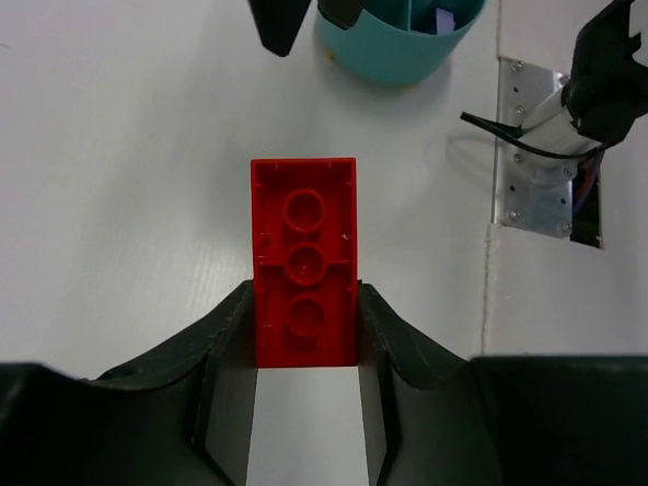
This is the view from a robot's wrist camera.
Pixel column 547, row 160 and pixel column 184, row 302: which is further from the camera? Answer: pixel column 547, row 160
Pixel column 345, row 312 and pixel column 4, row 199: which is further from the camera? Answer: pixel column 4, row 199
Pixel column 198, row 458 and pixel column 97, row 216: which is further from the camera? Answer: pixel column 97, row 216
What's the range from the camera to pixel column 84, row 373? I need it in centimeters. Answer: 32.8 centimetres
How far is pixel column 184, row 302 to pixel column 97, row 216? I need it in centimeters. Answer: 10.3 centimetres
